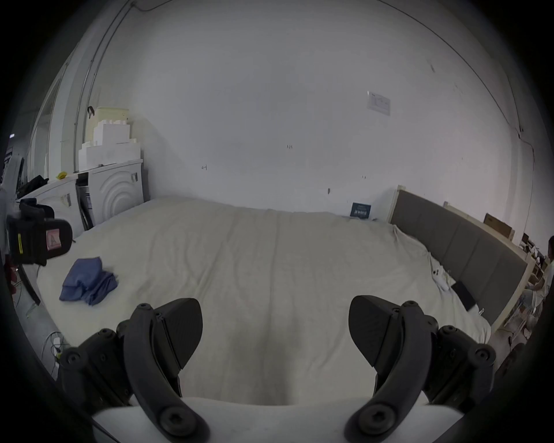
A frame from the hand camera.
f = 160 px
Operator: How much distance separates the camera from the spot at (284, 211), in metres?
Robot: 1.253 meters.
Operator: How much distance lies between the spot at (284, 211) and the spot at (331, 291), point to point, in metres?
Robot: 0.837 meters.
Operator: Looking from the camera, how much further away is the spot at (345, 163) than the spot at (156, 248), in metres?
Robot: 0.585 meters.
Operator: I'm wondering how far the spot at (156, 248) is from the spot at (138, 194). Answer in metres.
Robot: 0.932 meters.
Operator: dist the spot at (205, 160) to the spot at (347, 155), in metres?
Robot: 1.088 meters.
